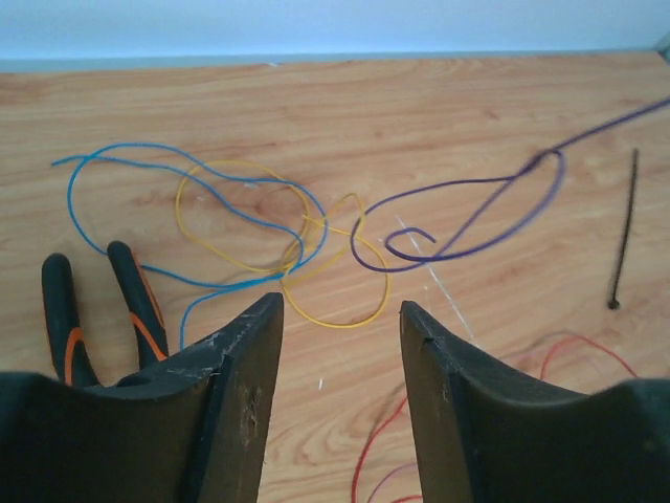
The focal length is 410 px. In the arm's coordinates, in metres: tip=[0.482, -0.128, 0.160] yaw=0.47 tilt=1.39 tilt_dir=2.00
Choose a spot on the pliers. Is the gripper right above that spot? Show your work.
Pliers: pixel (70, 361)
Going straight down, the gripper lands at: (293, 385)
Gap right in the picture: about -0.126 m
Gap up in the picture: about -0.001 m
Picture right, in the arm's axes = (cos(yaw), sin(yaw)) = (cos(0.47), sin(0.47)) = (0.892, 0.453)
Picture up, in the arm's axes = (-sin(yaw), cos(yaw)) = (-0.453, 0.892)
Move = gap right * picture right + gap up * picture up = -0.126 * (0.892, 0.453) + (-0.001) * (-0.453, 0.892) = (-0.112, -0.058) m
New position = tip + move = (0.482, -0.128) + (-0.112, -0.058) = (0.370, -0.186) m
Distance to move = sqrt((-0.112)^2 + (-0.058)^2) = 0.126 m
Lined up (within 0.02 m)? 0.126 >= 0.02, so no
